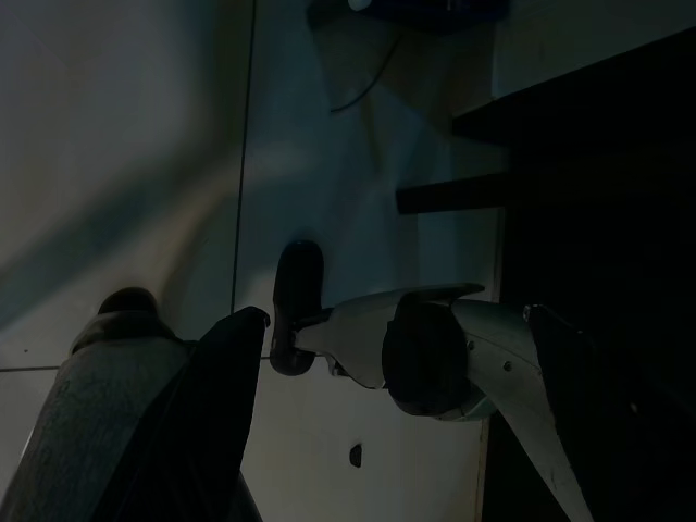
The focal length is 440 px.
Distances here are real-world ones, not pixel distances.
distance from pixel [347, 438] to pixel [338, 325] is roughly 31.8 cm
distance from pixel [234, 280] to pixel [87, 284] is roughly 17.2 cm
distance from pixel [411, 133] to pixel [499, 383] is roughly 51.5 cm
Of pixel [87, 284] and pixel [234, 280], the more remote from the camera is pixel [234, 280].
